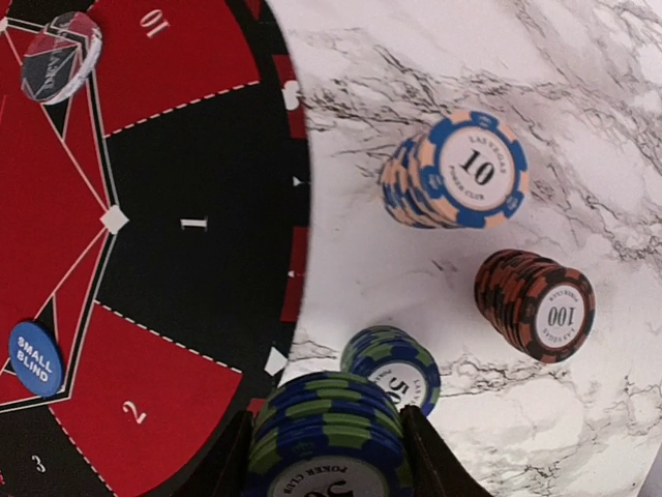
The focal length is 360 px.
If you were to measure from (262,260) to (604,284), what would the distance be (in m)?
0.199

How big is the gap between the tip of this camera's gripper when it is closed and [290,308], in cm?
7.5

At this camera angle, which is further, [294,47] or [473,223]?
[294,47]

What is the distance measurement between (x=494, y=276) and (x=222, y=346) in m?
0.132

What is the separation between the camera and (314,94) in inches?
6.44

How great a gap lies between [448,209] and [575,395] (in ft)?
0.554

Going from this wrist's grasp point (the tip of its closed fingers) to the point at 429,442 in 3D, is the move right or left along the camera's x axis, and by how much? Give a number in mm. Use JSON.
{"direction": "right", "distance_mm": 24}

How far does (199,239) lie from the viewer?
0.162 m

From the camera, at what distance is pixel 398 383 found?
0.434 ft

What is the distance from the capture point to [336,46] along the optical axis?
16.3 centimetres

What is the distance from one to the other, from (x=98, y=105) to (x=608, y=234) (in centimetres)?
30.4

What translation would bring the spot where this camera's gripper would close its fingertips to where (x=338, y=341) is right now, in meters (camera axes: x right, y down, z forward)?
(0.007, -0.006, 0.073)

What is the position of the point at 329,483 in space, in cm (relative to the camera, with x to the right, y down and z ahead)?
(0.1, 5.0, 6.4)

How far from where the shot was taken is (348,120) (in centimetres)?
16.4

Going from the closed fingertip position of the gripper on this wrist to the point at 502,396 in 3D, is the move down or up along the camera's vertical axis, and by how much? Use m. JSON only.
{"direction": "down", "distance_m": 0.031}

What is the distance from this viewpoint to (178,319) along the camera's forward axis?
0.163 meters

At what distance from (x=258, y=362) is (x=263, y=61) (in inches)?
5.82

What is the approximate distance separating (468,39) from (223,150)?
0.145 meters

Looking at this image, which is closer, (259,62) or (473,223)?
(473,223)

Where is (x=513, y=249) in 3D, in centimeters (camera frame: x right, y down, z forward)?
(9.8, 0.2, 16.6)

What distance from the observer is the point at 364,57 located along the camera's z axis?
0.163m

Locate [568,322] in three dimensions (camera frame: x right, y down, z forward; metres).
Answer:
(0.100, 0.031, 0.119)

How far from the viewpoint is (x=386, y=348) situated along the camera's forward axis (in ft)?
0.440

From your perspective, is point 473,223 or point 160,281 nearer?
point 473,223

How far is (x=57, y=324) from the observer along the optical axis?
0.162 meters
